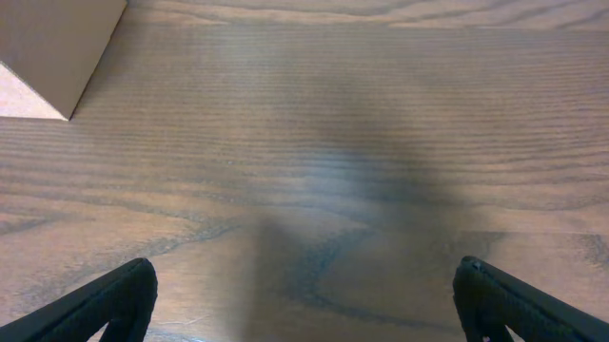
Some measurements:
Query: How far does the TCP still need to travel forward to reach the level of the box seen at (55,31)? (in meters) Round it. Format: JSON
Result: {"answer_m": 0.15}
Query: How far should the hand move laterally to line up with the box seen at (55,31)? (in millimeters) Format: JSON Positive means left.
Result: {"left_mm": 164}
